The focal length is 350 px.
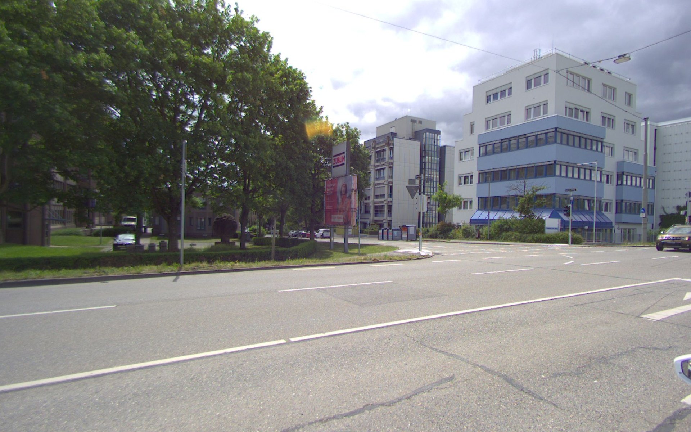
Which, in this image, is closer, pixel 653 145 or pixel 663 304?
pixel 663 304

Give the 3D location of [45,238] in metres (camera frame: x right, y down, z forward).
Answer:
(-29.25, 1.84, 34.23)

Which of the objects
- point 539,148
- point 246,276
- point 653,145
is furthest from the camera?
point 653,145

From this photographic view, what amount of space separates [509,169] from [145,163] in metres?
43.8

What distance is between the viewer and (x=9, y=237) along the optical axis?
30799mm

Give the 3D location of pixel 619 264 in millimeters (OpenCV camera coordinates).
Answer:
(9761, 1592, 12736)

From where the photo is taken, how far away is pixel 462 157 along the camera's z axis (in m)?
54.6

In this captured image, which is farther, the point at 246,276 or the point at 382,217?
the point at 382,217

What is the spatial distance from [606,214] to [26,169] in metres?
58.8

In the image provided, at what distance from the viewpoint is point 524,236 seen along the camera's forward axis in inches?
1300

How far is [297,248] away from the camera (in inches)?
729

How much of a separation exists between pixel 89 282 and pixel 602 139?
57628 millimetres

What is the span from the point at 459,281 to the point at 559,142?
40.8 m

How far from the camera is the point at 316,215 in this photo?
33.7 m

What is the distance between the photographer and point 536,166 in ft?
158

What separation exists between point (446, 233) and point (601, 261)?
29.0 metres

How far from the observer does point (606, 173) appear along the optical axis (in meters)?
48.6

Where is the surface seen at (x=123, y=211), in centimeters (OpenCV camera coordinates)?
(-940, -29, 1484)

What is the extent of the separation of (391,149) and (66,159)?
192 feet

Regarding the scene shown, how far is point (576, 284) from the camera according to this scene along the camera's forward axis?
855 centimetres

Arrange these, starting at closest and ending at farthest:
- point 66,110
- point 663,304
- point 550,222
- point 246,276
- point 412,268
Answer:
point 663,304 < point 246,276 < point 412,268 < point 66,110 < point 550,222

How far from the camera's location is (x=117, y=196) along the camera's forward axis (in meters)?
15.1
